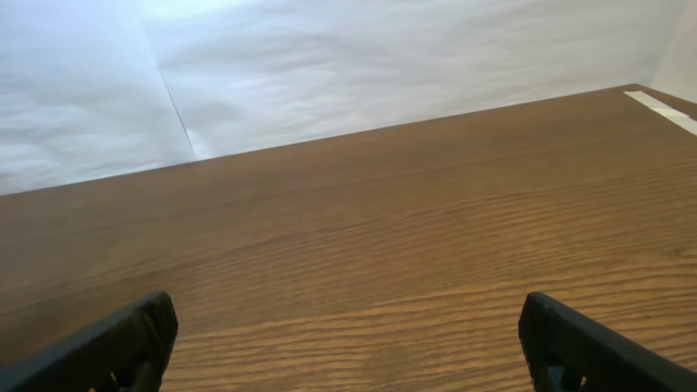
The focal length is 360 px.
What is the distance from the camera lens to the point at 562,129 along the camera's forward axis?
53.7cm

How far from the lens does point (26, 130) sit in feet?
1.919

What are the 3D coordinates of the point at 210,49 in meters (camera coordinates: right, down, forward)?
(-0.208, -0.230, 0.542)

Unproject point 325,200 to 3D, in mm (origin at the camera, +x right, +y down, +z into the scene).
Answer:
(-29, 1, 471)

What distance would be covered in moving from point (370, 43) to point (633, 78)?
1.574 ft

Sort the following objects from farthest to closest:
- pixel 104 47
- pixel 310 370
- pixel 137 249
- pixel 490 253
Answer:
pixel 104 47
pixel 137 249
pixel 490 253
pixel 310 370

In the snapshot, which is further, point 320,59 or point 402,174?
point 320,59

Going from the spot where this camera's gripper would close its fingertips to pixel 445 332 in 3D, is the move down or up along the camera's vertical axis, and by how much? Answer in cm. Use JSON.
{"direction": "down", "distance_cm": 7.5}

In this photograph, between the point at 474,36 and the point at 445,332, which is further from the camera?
the point at 474,36

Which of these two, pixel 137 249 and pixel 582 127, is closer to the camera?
pixel 137 249

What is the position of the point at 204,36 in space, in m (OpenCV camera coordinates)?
(-0.214, -0.245, 0.532)

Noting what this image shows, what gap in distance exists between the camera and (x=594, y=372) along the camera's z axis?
0.067 metres

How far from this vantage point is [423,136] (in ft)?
1.925

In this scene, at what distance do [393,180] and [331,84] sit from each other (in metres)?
0.212

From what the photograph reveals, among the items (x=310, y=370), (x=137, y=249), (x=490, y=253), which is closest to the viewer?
(x=310, y=370)

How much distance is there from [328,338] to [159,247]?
0.263m

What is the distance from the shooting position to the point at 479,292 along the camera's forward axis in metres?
0.312

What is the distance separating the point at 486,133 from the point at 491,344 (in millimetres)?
381

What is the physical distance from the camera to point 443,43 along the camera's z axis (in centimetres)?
56.6

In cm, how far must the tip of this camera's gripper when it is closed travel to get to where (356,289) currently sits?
24.3

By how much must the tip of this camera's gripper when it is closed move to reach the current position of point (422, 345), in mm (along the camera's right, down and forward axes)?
(58, 83, 178)

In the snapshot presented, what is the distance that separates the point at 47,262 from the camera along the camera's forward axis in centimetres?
44.5

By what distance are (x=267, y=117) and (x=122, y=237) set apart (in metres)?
0.287

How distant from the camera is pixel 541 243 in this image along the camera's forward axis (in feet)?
1.148

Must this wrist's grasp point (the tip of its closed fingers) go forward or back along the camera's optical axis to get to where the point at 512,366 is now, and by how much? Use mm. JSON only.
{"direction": "forward", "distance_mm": 154}

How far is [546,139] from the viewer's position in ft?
1.704

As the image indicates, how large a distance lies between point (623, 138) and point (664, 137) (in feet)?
0.151
